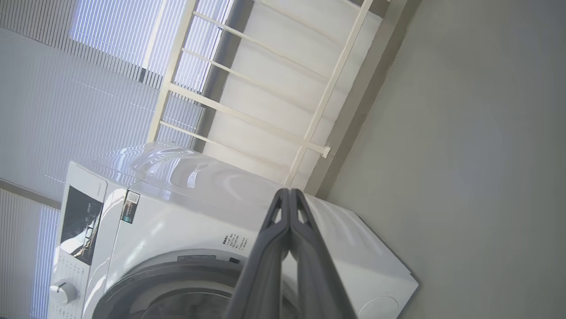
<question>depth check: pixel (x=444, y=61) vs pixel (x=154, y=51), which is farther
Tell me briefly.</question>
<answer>Pixel (x=154, y=51) is further away.</answer>
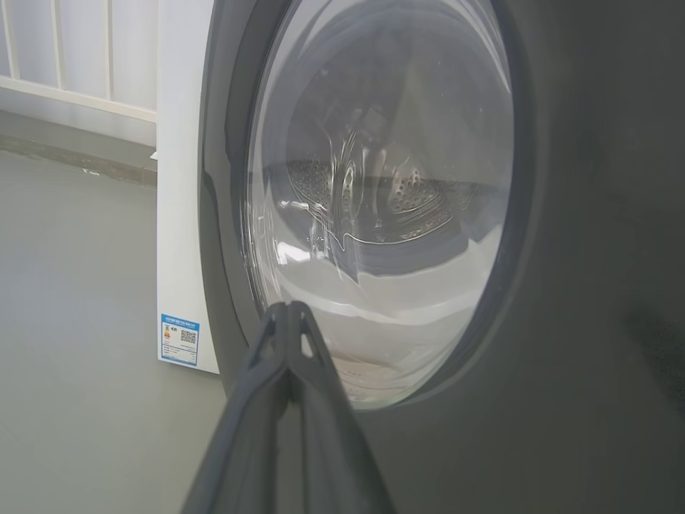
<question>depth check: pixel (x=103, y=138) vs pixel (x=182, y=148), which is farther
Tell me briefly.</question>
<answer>Pixel (x=103, y=138) is further away.</answer>
